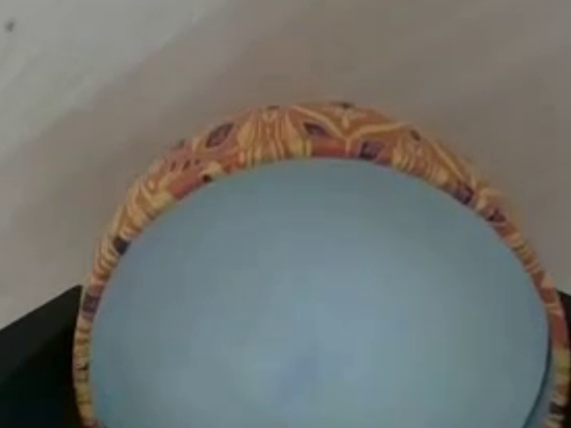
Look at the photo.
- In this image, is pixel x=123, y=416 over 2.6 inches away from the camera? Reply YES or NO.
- YES.
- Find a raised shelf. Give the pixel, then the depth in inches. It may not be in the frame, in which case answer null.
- null
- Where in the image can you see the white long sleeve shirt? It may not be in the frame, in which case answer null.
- null
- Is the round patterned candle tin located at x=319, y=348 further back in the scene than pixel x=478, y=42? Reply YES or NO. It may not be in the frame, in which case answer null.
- NO.
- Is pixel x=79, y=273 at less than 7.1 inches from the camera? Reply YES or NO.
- YES.
